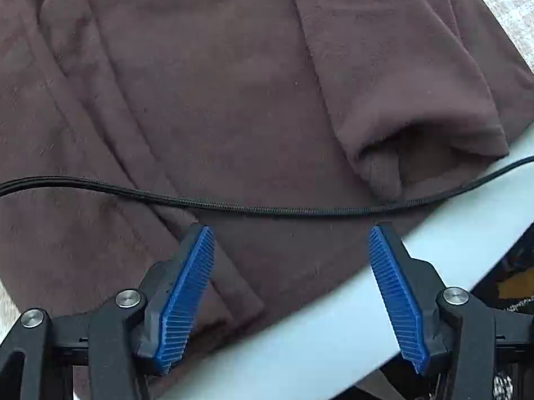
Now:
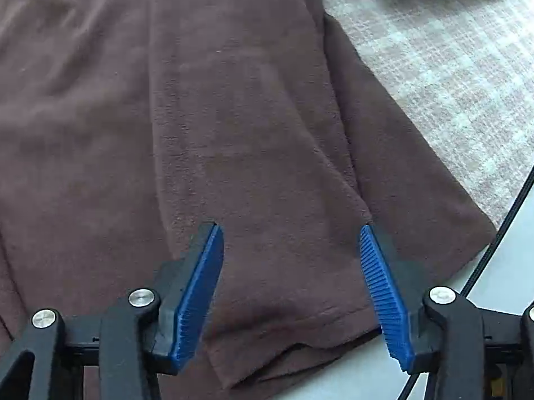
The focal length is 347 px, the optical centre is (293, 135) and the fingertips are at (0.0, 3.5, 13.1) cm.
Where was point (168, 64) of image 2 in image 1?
out of view
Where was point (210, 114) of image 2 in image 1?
out of view
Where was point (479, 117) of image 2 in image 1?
[526, 15]
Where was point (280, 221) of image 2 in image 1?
[418, 64]
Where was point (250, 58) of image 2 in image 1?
out of view
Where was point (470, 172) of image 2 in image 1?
[525, 54]
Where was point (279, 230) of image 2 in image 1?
[419, 70]
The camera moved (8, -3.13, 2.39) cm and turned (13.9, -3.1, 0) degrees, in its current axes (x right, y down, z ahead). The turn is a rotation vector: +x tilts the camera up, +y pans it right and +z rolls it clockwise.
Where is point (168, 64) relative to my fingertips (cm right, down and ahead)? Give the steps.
In image 1: out of view, so can't triangulate
Depth by eye ≈ 17.0 cm
Right of the camera ≈ -6.6 cm
Down from the camera ≈ -3.7 cm
From the fingertips = (right, down, depth) - fingertips = (-6.6, -3.7, 17.0) - (0.0, 3.5, 13.1) = (-6.6, -7.2, 3.9) cm
Would closing now pinch that exact spot? no
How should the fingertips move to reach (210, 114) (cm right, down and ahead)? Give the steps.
In image 1: out of view, so can't triangulate
Depth by eye ≈ 16.2 cm
Right of the camera = (x - centre x) * depth / focal length = (210 - 293) * 16.2 / 347 = -3.9 cm
Down from the camera = (y - centre y) * depth / focal length = (114 - 135) * 16.2 / 347 = -1.0 cm
From the fingertips = (right, down, depth) - fingertips = (-3.9, -1.0, 16.2) - (0.0, 3.5, 13.1) = (-3.9, -4.5, 3.1) cm
Would closing now pinch that exact spot? no
